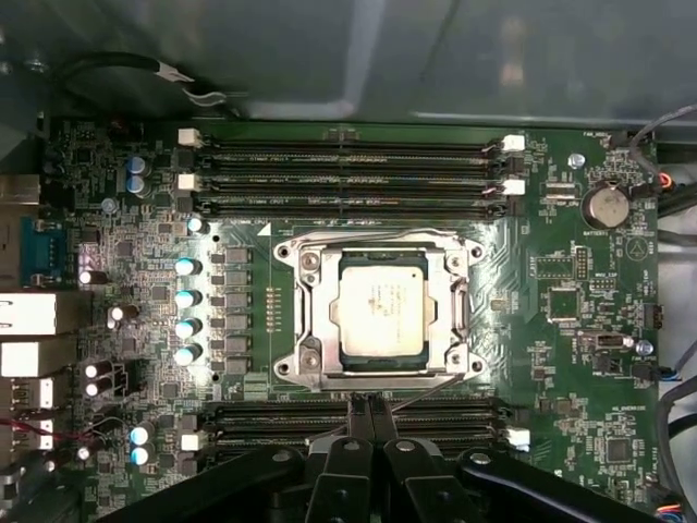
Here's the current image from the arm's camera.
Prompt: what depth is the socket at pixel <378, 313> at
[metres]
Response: 0.205 m.

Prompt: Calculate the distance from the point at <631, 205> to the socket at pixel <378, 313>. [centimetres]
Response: 14.4 cm.

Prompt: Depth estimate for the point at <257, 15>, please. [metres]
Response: 0.135 m.

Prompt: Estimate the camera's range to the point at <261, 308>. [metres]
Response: 0.210 m.

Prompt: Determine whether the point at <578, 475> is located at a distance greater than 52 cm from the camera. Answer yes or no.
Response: No.

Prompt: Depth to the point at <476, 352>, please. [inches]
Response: 8.5 in.

